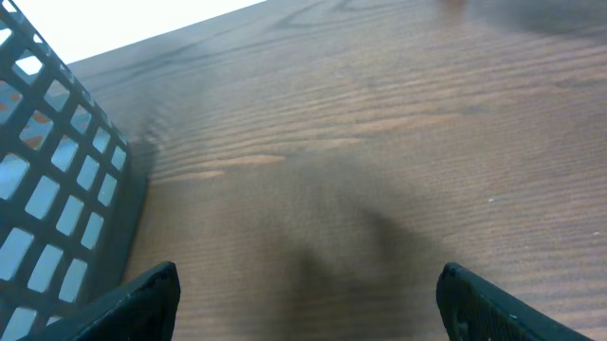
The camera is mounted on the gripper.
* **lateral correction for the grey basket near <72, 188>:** Left
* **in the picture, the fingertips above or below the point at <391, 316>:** Above
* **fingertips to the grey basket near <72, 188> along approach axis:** 0.110 metres
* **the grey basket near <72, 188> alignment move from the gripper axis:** Left 0.157 metres / down 0.029 metres
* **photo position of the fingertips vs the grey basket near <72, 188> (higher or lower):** Lower
